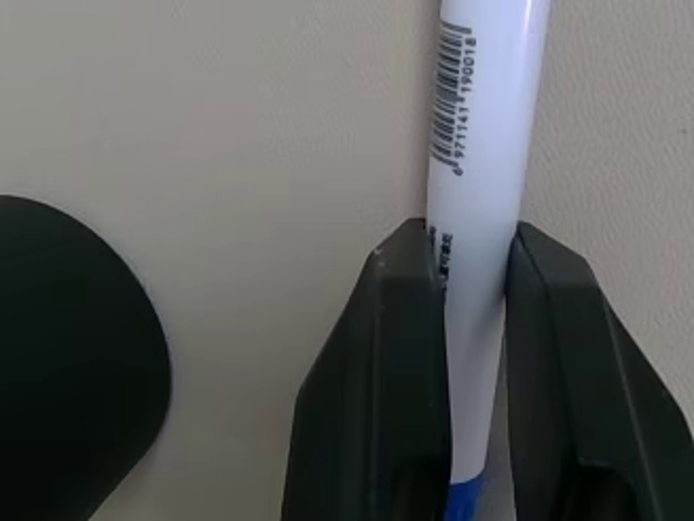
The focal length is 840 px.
**Question:** Give me the depth of the spot at (621, 361). (Unit: inches) Round it.
**Answer:** 4

**Question:** Give the depth of the spot at (108, 394) relative to the camera. (Unit: inches) Round it.
**Answer:** 6

**Question:** please estimate depth for the spot at (238, 56)
(Unit: inches) Round it.
**Answer:** 6

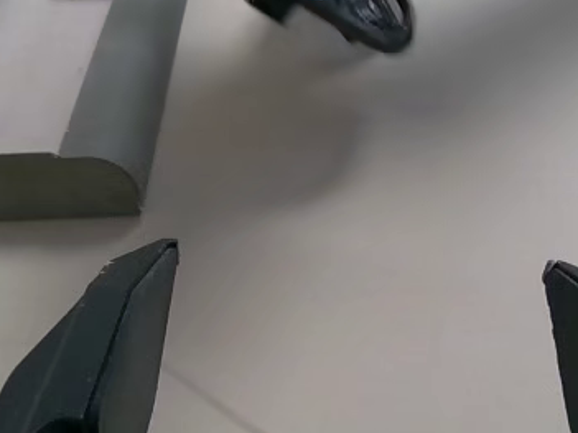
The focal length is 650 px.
**Question:** Give me the depth of the spot at (488, 371). (Unit: inches) Round it.
**Answer:** 7

**Question:** Give the depth of the spot at (531, 410) relative to the camera. (Unit: inches) Round it.
**Answer:** 7

**Question:** please estimate depth for the spot at (60, 313)
(Unit: inches) Round it.
**Answer:** 8

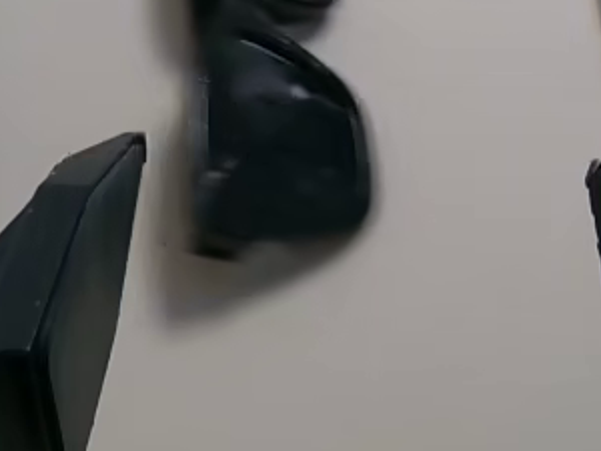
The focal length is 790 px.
**Question:** Give me the depth of the spot at (505, 359). (Unit: inches) Round it.
**Answer:** 8

**Question:** Give the depth of the spot at (585, 5) relative to the camera. (Unit: inches) Round it.
**Answer:** 11

**Question:** please estimate depth for the spot at (525, 263)
(Unit: inches) Round it.
**Answer:** 9

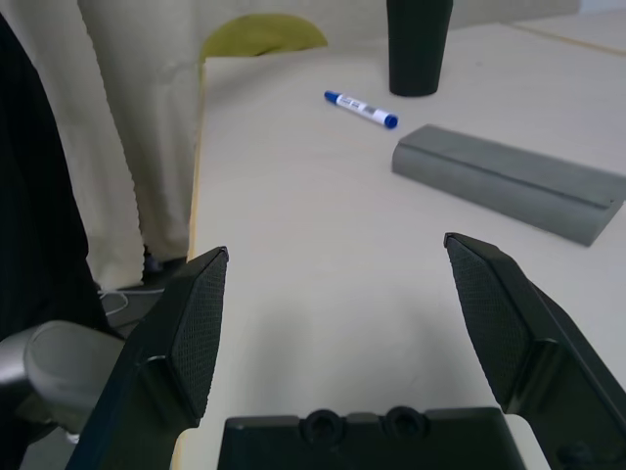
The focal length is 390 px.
**Question:** Give me the depth of the spot at (58, 66). (Unit: inches) Round it.
**Answer:** 38

**Question:** Give the depth of the spot at (562, 350) relative to the camera. (Unit: inches) Round it.
**Answer:** 3

**Question:** please estimate depth for the spot at (97, 124)
(Unit: inches) Round it.
**Answer:** 42

